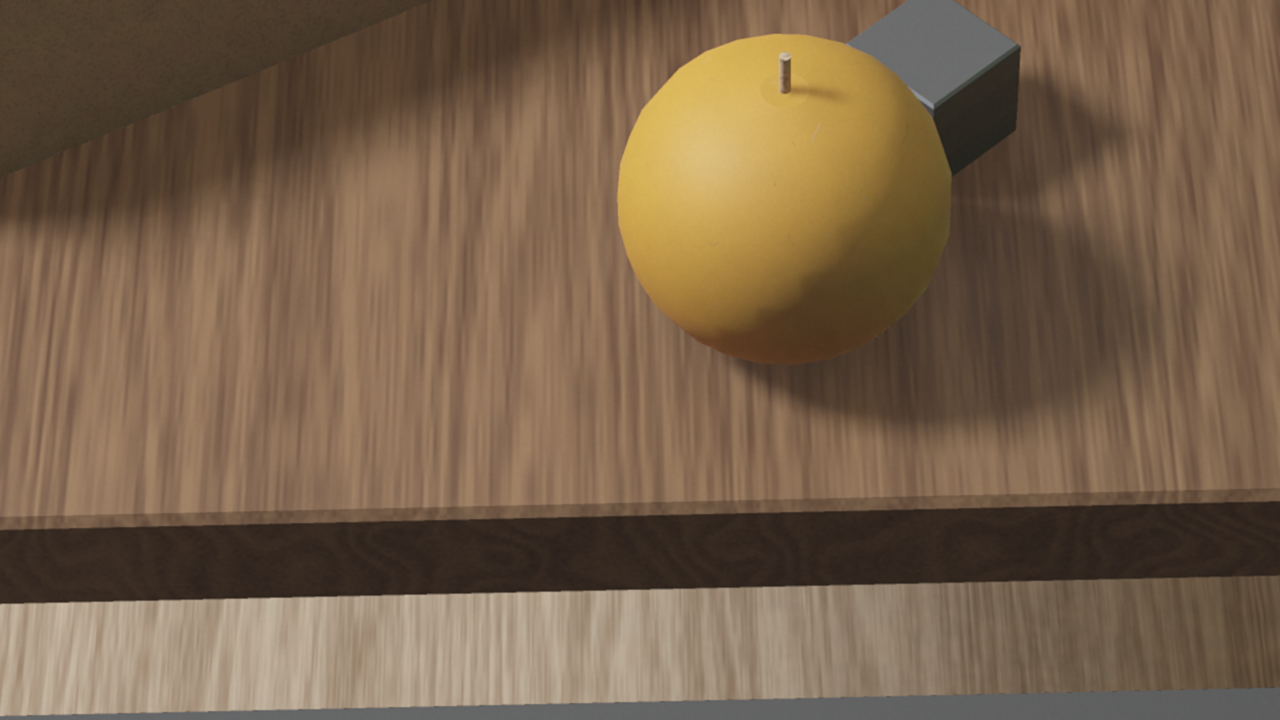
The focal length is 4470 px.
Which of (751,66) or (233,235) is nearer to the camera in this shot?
(751,66)

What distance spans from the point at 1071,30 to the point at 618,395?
0.156 metres

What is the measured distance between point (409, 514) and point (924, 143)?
13.7cm

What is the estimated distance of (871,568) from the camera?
3.229ft

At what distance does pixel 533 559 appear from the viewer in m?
0.980

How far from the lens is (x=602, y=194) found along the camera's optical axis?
1030mm

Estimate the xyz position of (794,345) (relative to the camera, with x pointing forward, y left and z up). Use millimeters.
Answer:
(964, -33, 3)

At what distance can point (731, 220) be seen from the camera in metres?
0.948

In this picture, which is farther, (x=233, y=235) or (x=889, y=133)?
(x=233, y=235)

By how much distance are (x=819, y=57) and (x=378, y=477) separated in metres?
0.133

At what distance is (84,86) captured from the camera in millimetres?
1032

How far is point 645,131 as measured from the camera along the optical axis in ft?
3.174

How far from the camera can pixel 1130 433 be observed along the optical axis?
3.212 feet

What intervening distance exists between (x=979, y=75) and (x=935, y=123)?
0.015 m

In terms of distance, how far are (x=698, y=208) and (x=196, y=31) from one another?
152mm

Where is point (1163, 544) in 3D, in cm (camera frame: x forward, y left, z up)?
(97.9, -11.5, -4.0)

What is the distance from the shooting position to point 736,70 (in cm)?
96.3

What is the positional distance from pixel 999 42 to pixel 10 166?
0.756 feet

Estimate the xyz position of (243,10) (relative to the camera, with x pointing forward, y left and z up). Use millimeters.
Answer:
(1043, 93, 82)

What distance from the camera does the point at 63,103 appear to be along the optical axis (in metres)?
1.032
